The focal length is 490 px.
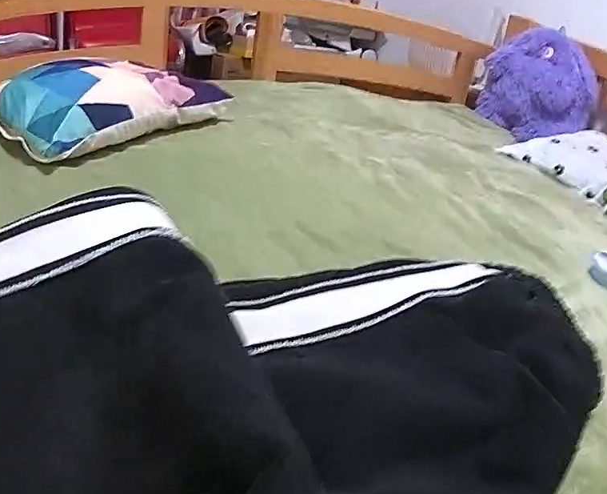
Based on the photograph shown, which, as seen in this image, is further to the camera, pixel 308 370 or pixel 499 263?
pixel 499 263

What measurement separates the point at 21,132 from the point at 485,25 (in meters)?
1.637

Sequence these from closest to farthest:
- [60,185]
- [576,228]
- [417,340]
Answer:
1. [417,340]
2. [60,185]
3. [576,228]

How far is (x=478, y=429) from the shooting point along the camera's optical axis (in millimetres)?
240

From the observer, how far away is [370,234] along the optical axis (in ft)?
1.715

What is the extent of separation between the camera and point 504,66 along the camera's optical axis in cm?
133.3

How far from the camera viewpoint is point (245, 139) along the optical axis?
757mm

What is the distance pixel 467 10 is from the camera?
171.2 cm

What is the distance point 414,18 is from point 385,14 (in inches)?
35.15

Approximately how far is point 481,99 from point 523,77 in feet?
0.608

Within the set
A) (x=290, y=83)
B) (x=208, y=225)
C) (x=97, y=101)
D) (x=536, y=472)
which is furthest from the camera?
(x=290, y=83)

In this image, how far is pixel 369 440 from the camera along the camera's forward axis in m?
0.232

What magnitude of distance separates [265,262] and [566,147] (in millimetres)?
992

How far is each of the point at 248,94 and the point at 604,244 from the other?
748 millimetres

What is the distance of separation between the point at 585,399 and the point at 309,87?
3.457 feet

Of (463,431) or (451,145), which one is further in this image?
(451,145)

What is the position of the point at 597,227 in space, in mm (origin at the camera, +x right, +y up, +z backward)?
(535, 71, -796)

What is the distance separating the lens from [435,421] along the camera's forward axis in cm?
24.1

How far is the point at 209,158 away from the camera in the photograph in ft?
2.152

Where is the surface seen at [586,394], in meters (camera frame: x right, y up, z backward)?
(0.169, -0.074, -0.248)

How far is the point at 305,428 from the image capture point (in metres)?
0.236

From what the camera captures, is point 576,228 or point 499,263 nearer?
point 499,263

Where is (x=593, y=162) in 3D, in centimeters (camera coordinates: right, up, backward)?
(69.6, 25.1, -105.0)
